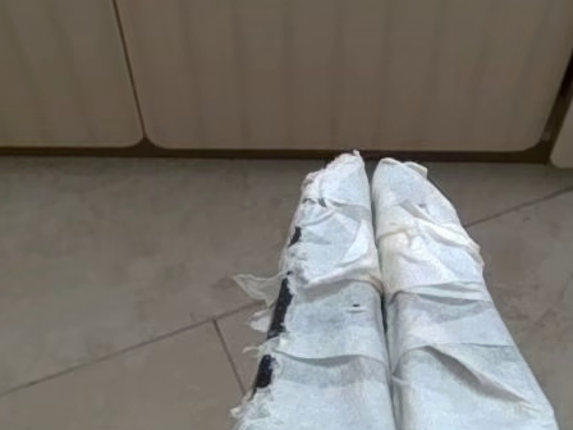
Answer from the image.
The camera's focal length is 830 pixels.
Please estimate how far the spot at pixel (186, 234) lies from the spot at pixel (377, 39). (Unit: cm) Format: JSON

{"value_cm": 30.3}

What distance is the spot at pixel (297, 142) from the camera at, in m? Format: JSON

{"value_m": 0.925}

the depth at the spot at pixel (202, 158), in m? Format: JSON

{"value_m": 0.986}

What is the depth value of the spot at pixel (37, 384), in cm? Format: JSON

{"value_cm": 81.6}

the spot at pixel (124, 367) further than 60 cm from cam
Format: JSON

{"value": true}

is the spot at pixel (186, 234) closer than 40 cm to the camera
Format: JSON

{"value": false}

